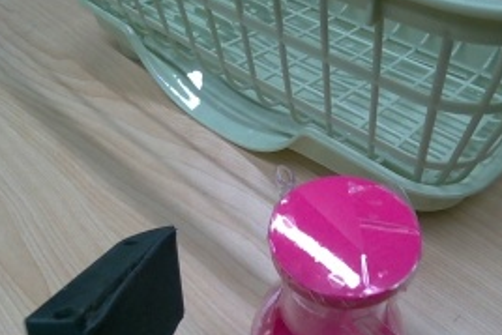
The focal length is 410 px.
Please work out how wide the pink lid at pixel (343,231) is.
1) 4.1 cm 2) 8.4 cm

1)

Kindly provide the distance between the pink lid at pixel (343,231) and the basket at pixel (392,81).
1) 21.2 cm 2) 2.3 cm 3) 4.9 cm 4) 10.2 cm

4)

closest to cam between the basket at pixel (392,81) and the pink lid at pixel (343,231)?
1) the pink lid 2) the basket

1)

